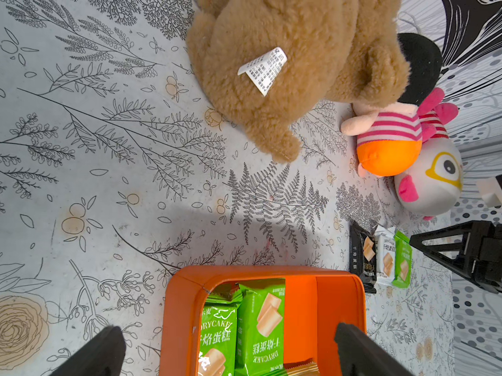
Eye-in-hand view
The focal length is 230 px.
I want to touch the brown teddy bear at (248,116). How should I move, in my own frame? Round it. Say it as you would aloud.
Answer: Right: two centimetres / up: six centimetres / forward: fourteen centimetres.
